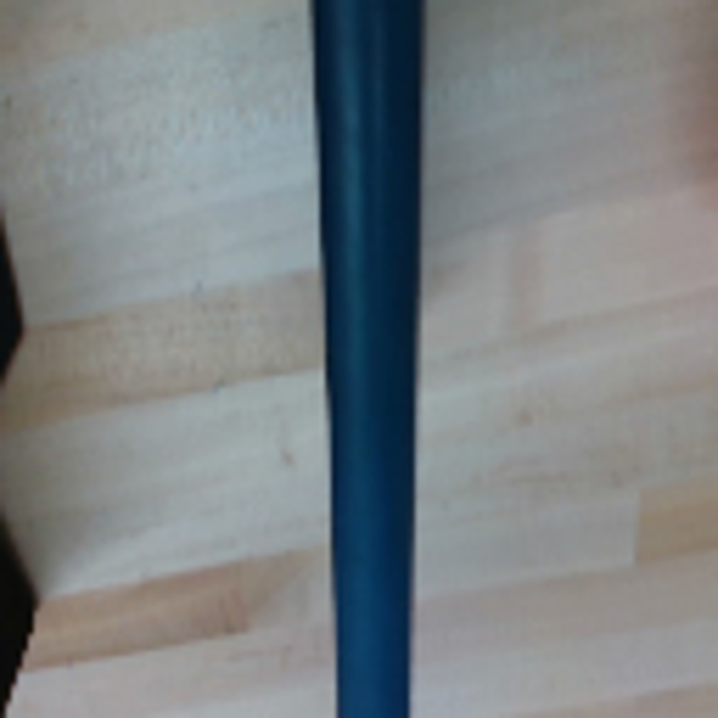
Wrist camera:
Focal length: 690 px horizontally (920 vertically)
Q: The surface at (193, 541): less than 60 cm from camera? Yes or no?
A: Yes
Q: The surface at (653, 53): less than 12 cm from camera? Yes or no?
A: No
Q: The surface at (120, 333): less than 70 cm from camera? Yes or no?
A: Yes
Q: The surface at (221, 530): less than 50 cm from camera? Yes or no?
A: Yes
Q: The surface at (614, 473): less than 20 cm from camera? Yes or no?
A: No
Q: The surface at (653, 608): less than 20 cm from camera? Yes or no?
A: No
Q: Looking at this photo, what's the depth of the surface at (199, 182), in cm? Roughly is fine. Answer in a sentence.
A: The depth is 26 cm.
